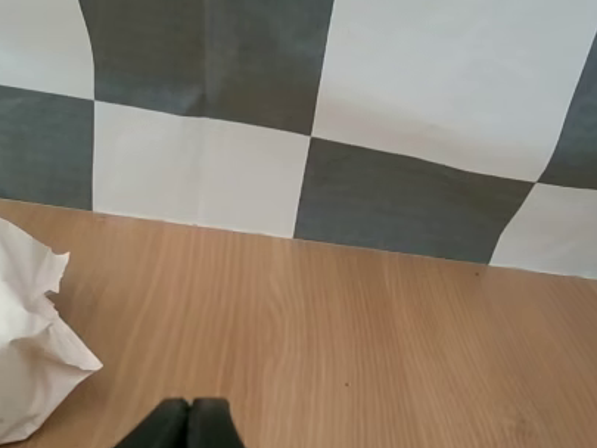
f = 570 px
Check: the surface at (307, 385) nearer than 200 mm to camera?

No

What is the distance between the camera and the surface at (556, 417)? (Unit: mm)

331 mm

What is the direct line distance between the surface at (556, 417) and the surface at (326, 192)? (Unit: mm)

211 mm

